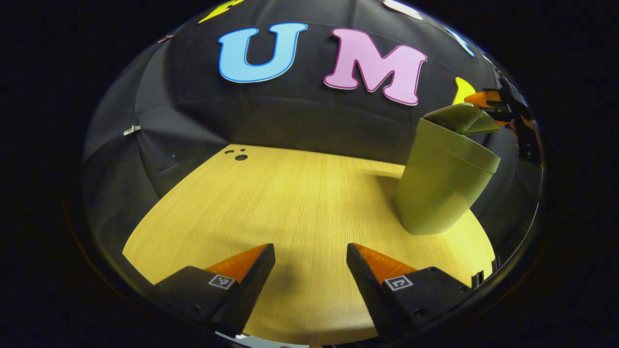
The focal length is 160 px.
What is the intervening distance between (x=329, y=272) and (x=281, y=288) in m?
0.095

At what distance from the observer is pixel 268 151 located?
2.204 ft

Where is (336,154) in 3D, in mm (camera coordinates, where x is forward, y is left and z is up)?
(656, -117, 120)

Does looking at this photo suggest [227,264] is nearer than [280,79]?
Yes

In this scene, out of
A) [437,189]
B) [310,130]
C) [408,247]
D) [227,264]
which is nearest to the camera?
[227,264]

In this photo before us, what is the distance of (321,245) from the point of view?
29.6cm

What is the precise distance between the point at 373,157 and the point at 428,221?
1.348ft

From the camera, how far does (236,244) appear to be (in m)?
0.268

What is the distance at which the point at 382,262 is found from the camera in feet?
0.328

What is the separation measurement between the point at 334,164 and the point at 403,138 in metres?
0.315

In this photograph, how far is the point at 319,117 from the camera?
1.746ft

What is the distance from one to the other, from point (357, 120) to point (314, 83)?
21.7 centimetres

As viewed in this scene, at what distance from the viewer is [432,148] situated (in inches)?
9.93

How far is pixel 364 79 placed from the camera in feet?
1.298

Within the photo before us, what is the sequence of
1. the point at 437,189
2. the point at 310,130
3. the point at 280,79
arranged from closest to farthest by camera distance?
the point at 437,189 < the point at 280,79 < the point at 310,130

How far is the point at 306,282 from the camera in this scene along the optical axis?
21.9cm

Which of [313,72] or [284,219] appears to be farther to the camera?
[313,72]

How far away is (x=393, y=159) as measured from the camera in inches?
23.93

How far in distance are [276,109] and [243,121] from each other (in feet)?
0.508

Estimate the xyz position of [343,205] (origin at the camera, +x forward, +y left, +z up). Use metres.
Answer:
(0.413, -0.093, -0.084)

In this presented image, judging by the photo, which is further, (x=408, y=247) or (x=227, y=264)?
(x=408, y=247)

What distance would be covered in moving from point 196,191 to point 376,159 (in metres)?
0.704

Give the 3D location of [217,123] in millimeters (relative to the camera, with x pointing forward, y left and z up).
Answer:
(561, 408, 277)
